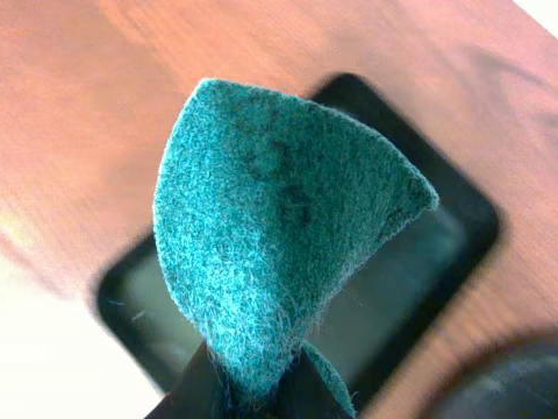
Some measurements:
camera-to-spot at pixel (256,147) distance (cm): 8
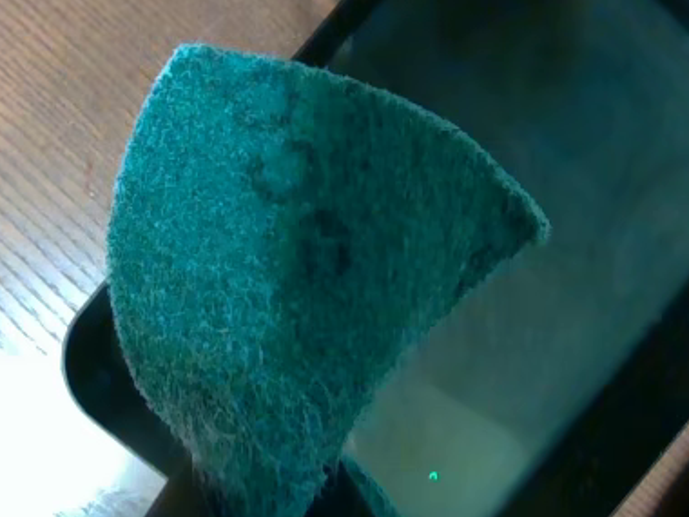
camera-to-spot at pixel (354,48) distance (cm): 23
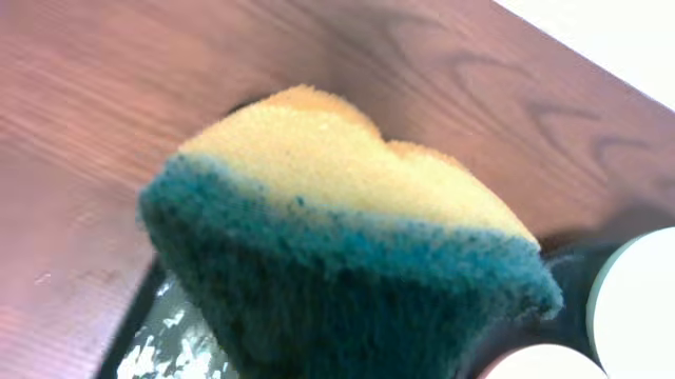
camera-to-spot at pixel (538,75) distance (cm): 38
